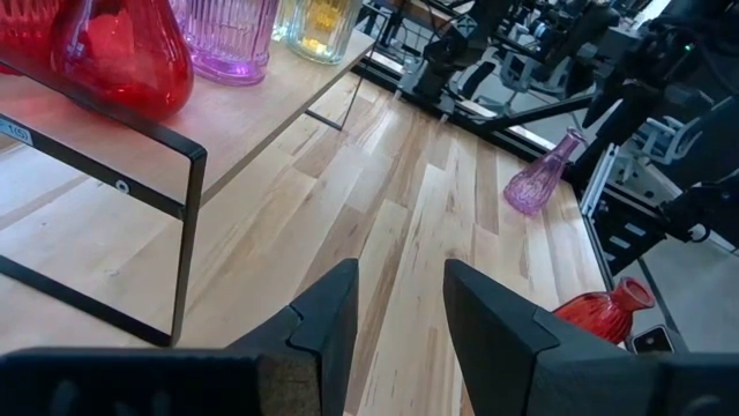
Q: By the rule that equal-sized things look smaller with distance, which of two equal-sized objects at these positions would seem largest, the red vase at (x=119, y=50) or the vase lip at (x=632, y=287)? Answer in JSON.
A: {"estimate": "the red vase"}
Q: Which side of the red vase, left or right as the camera sees it, would you poke so that it slides farther from the vase lip? Answer in JSON.
A: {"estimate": "right"}
Q: Would a gripper starting at the right edge of the image have more or less risk of hitting the vase lip than one at the left edge? Answer in JSON.
A: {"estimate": "more"}
Q: Is it true that the red vase is anywhere but the right half of the image? Answer in JSON.
A: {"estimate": "yes"}
Q: With depth measured from the camera, does `depth(the vase lip) > depth(the red vase)` hold? Answer in JSON.
A: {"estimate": "yes"}
Q: In pixel coordinates where y counts downward from the top row, which of the red vase or the vase lip has the larger y value? Answer in JSON.
A: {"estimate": "the vase lip"}
